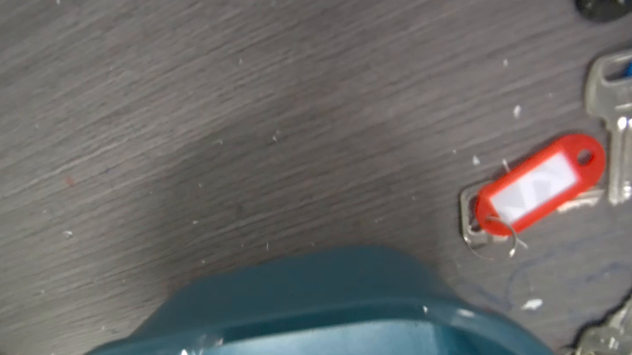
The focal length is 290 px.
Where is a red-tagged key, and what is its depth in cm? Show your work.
Location: (563, 170)
Edges: (525, 160), (555, 209)
Size in pixels = √((555 - 525)² + (209 - 160)²) = 57 px
Real size ≈ 2.3 cm
Distance = focal length × real size / size in pixels = 290 × 2.3 / 57 = 11.7 cm
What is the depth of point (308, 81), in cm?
12.0
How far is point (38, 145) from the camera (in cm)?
14.4
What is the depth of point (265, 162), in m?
0.131
